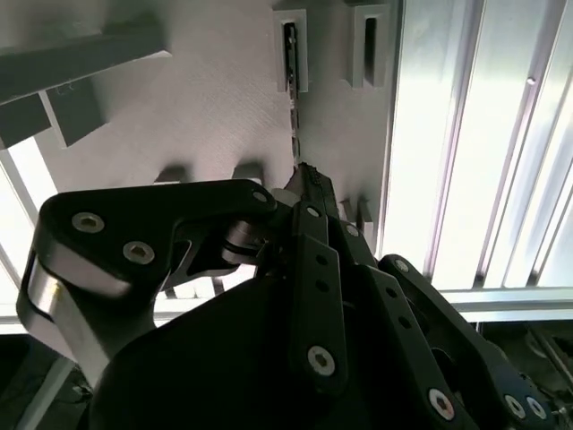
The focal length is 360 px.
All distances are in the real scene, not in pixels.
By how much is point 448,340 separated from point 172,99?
0.575ft

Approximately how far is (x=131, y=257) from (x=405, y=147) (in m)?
0.179

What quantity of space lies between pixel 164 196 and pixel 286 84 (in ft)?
0.317

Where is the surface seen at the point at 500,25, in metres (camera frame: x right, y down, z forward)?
(0.109, -0.094, 0.177)

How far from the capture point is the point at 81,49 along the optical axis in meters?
0.115

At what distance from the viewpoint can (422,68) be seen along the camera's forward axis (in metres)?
0.188

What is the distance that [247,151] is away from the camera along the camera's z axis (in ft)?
0.690

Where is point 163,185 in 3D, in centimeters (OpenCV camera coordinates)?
(-3.5, -0.7, 10.1)

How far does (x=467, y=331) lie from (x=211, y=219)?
7.9cm

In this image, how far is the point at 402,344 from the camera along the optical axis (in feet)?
0.256

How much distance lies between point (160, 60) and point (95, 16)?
0.036m

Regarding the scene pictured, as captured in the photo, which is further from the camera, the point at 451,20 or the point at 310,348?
the point at 451,20

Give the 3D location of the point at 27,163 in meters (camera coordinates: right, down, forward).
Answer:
(-0.165, -0.031, 0.224)

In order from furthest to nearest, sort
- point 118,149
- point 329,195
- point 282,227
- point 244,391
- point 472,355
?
point 118,149, point 329,195, point 282,227, point 472,355, point 244,391

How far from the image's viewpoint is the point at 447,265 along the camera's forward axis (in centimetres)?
25.7

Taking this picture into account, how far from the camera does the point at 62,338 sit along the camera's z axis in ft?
0.272

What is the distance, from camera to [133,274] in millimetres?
71

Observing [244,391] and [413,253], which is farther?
[413,253]

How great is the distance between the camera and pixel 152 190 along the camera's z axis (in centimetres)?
9.6

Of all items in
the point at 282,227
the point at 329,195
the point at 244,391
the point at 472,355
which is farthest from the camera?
the point at 329,195

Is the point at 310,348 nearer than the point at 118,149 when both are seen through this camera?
Yes

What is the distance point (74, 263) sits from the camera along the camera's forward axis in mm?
71

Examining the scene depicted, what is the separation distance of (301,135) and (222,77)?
5.3 centimetres
